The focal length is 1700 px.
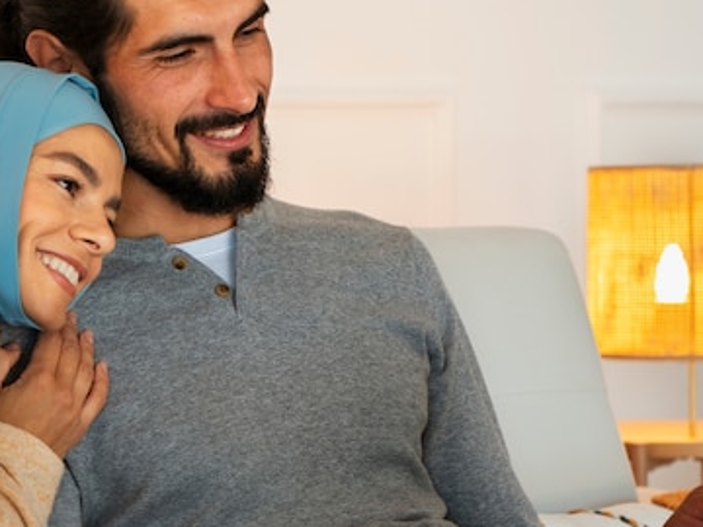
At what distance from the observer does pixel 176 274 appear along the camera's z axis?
70.3 inches

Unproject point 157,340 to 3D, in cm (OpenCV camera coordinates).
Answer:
(-20, 8, 174)

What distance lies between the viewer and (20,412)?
5.09 ft

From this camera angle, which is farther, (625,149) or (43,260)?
(625,149)

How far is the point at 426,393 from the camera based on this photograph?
6.03ft

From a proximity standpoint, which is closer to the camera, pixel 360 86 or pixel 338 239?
pixel 338 239

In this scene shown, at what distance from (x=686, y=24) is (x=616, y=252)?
650 millimetres

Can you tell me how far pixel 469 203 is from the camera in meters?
3.48

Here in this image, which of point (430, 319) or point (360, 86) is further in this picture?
point (360, 86)

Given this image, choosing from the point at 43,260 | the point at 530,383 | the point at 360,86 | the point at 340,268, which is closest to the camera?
the point at 43,260

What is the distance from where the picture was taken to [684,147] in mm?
3580

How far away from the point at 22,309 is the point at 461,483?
1.75 ft

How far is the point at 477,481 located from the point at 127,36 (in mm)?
603

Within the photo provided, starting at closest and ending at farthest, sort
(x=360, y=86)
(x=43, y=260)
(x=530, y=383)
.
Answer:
(x=43, y=260)
(x=530, y=383)
(x=360, y=86)

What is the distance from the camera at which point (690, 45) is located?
357 cm

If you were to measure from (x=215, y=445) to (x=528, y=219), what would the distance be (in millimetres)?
1905

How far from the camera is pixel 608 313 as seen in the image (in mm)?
3179

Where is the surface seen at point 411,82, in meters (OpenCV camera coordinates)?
(0.12, -0.36, 3.43)

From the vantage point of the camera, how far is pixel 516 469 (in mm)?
2325

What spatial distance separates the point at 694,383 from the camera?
3.31 m

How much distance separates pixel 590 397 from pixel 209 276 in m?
0.79

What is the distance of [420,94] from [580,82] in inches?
13.4

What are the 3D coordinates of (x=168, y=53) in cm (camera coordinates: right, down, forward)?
(-19, -22, 180)
